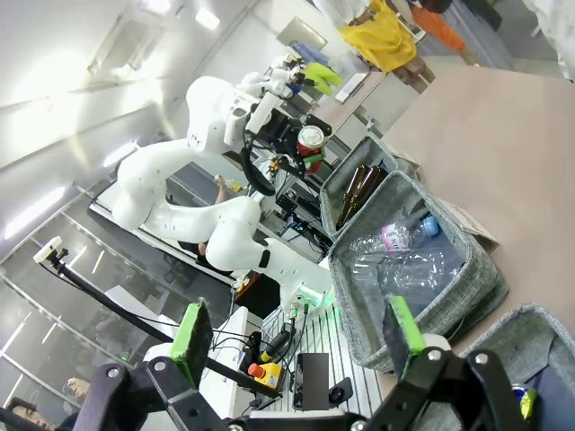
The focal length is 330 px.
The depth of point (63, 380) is 2.60 metres.
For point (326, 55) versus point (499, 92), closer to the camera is point (499, 92).
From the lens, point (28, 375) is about 2.29 metres away.
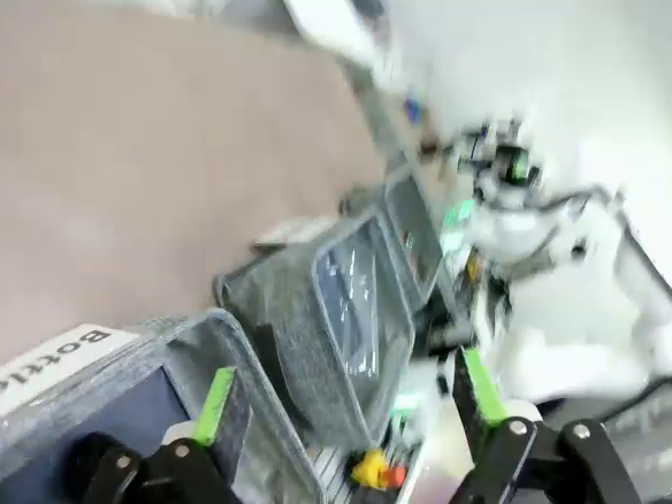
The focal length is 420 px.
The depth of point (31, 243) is 0.25 metres.
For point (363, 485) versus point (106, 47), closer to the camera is point (106, 47).
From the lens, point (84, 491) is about 0.22 metres away.
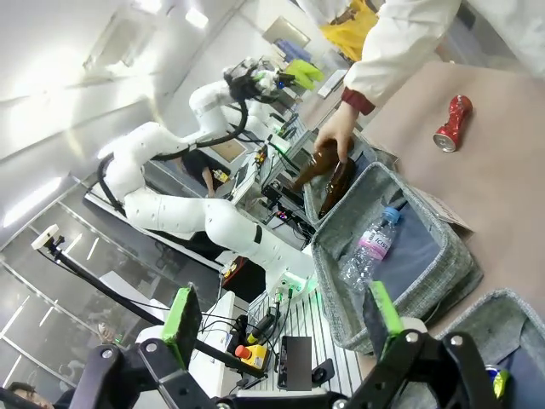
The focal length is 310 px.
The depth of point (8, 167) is 2.01 metres.
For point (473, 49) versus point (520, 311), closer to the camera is point (520, 311).
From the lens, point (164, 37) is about 3.03 metres away.
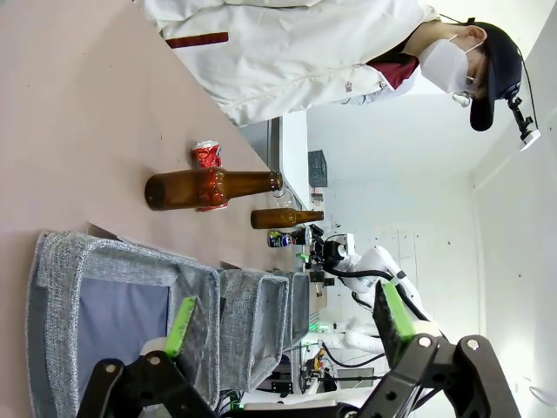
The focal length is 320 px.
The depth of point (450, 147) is 2.85 metres.
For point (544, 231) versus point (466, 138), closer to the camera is point (544, 231).
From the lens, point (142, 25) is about 0.40 metres away.
